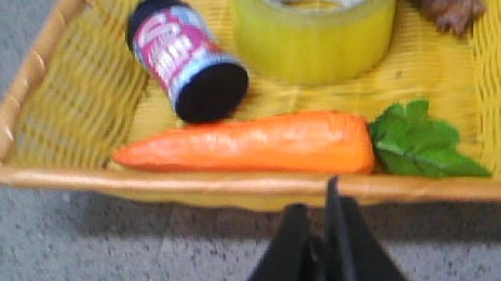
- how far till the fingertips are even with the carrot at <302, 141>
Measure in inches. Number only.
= 7
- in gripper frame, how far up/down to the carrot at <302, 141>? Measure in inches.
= 3 down
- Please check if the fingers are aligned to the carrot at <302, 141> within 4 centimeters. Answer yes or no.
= No
